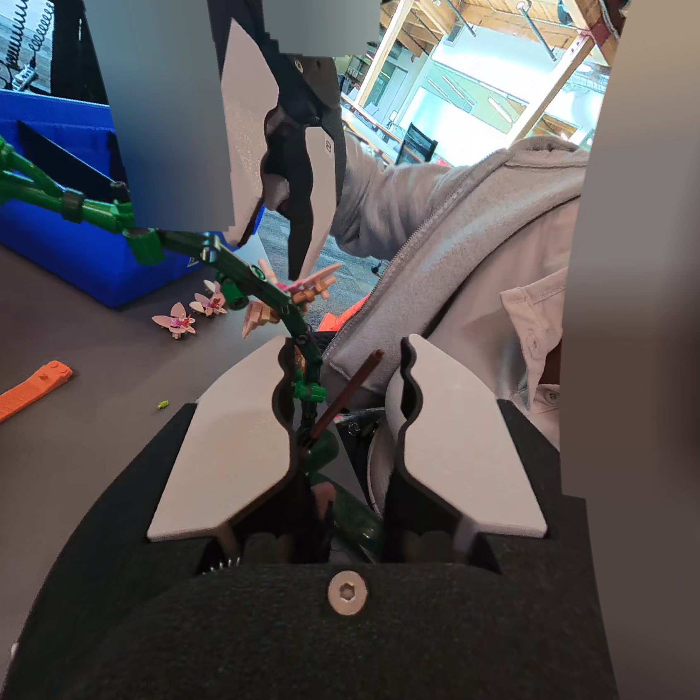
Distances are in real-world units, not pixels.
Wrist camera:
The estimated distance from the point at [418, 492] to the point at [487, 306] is 32 centimetres.
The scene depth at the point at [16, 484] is 21 centimetres.
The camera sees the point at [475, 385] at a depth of 10 centimetres.
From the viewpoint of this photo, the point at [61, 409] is 26 centimetres away.
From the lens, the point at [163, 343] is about 35 centimetres away.
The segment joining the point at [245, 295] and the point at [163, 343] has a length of 28 centimetres.
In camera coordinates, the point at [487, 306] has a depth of 35 centimetres.
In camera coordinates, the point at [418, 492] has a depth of 7 centimetres.
